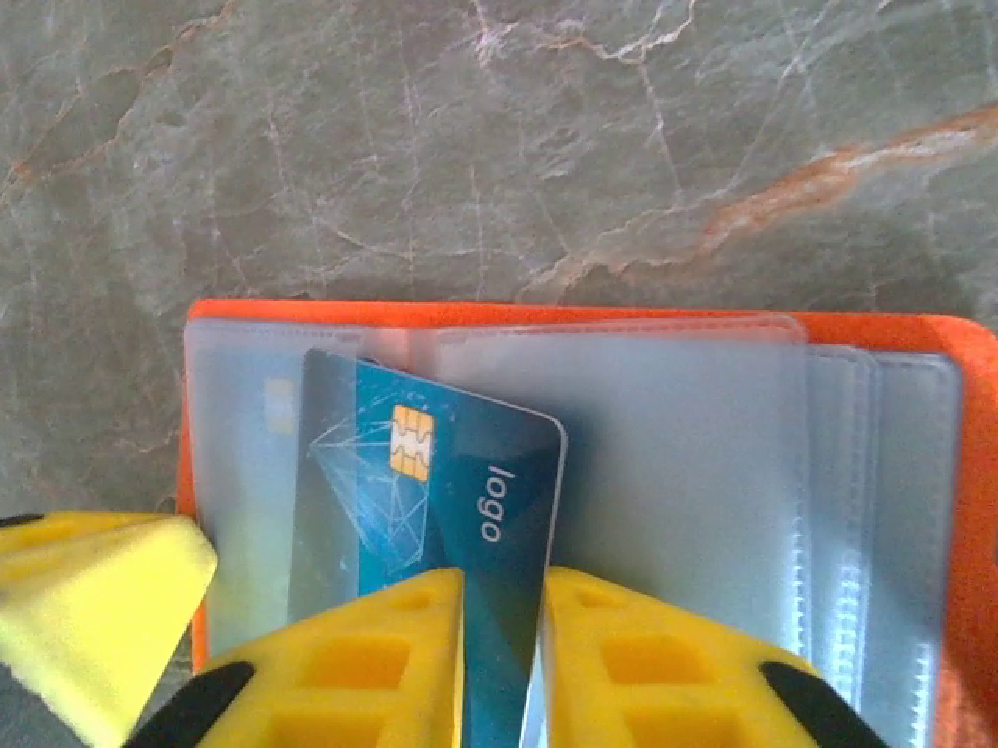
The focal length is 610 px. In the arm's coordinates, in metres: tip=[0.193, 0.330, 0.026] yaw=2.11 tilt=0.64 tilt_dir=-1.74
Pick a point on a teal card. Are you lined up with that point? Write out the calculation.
Teal card: at (452, 485)
Going straight down, the gripper lands at: (507, 598)
Offset right in the picture ≈ -0.008 m
Offset up in the picture ≈ 0.016 m
Picture right, in the arm's axes = (cos(yaw), sin(yaw)) = (cos(2.11), sin(2.11)) = (-0.513, 0.858)
Picture up, in the arm's axes = (-sin(yaw), cos(yaw)) = (-0.858, -0.513)
Move = offset right × picture right + offset up × picture up = -0.008 × (-0.513, 0.858) + 0.016 × (-0.858, -0.513) = (-0.010, -0.015) m
New position = tip + move = (0.193, 0.330) + (-0.010, -0.015) = (0.183, 0.315) m
Distance to move = √((-0.010)² + (-0.015)²) = 0.018 m
Lined up (within 0.02 m)? 0.018 < 0.02, so yes
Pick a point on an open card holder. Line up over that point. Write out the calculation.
Open card holder: at (591, 321)
Going straight down, the gripper lands at: (507, 598)
Offset right in the picture ≈ 0.011 m
Offset up in the picture ≈ 0.042 m
Picture right, in the arm's axes = (cos(yaw), sin(yaw)) = (cos(2.11), sin(2.11)) = (-0.513, 0.858)
Picture up, in the arm's axes = (-sin(yaw), cos(yaw)) = (-0.858, -0.513)
Move = offset right × picture right + offset up × picture up = 0.011 × (-0.513, 0.858) + 0.042 × (-0.858, -0.513) = (-0.042, -0.012) m
New position = tip + move = (0.193, 0.330) + (-0.042, -0.012) = (0.151, 0.318) m
Distance to move = √((-0.042)² + (-0.012)²) = 0.044 m
Already lined up (within 0.02 m)? 0.044 ≥ 0.02, so no
